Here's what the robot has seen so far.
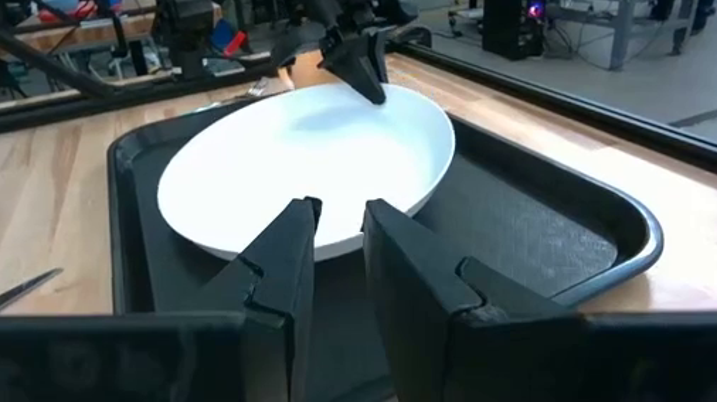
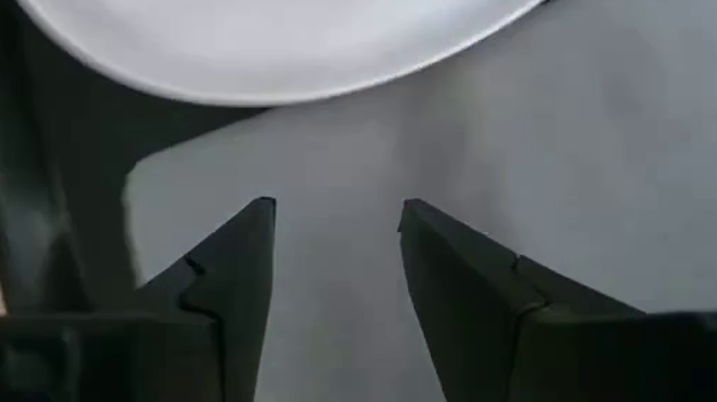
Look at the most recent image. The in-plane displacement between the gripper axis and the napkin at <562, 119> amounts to 0.062 meters to the right and 0.017 meters up.
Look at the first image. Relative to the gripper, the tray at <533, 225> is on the right.
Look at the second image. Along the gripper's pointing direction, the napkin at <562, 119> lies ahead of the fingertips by 0.028 meters.
